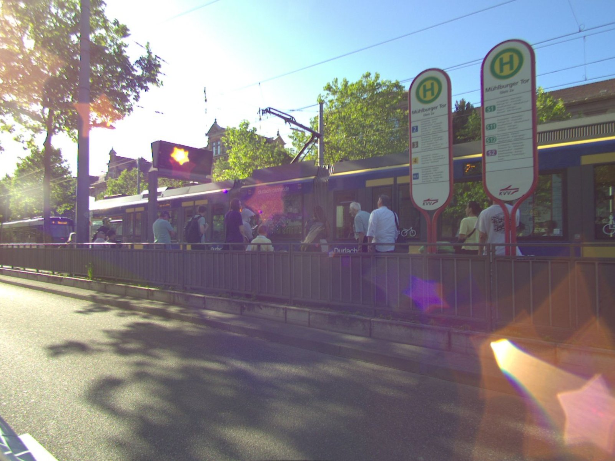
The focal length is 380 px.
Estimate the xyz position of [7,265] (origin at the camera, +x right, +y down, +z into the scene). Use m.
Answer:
(-11.99, 1.34, 14.92)

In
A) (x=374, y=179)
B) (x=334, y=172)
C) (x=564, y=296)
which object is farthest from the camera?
(x=334, y=172)

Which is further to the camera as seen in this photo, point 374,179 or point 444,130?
point 374,179

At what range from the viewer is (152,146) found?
942 cm

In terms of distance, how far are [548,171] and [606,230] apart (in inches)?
143

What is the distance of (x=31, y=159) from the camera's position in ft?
140

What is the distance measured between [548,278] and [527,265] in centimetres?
21

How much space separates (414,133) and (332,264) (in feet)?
6.62

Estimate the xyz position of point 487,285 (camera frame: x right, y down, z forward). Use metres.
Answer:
(1.97, 0.58, 4.26)

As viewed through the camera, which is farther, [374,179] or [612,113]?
[374,179]

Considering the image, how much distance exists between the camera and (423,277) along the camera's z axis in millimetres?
4587

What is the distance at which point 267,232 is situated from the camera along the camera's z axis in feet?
22.4

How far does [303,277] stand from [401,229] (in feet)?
6.60

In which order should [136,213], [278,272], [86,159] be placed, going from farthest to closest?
[136,213]
[86,159]
[278,272]

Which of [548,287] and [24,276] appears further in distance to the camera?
[24,276]

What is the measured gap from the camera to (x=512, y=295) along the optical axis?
475cm

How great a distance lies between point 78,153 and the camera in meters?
11.3

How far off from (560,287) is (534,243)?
46cm

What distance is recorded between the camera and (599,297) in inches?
144

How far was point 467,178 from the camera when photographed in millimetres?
4661

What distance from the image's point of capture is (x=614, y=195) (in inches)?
257

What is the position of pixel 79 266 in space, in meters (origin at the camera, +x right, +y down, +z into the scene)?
(-6.47, 0.99, 10.68)

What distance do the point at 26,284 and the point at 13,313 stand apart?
554cm
